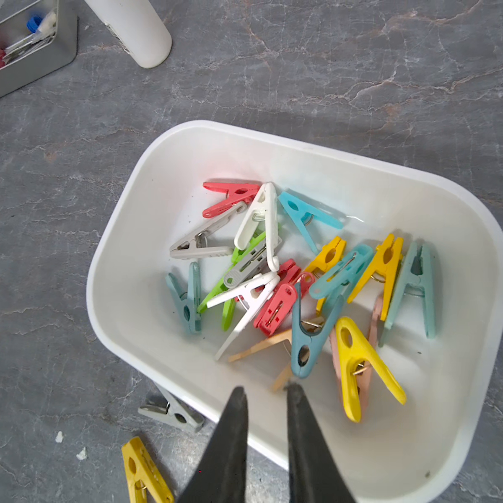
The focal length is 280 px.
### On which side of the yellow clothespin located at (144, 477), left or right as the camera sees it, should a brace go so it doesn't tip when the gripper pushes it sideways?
left

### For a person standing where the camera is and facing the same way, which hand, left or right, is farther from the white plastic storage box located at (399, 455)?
left

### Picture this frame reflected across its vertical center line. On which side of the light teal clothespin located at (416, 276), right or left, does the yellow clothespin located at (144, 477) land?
right

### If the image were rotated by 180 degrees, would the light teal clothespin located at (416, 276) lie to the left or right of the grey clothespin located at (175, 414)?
left

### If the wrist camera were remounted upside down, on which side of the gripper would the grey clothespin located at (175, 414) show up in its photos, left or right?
right

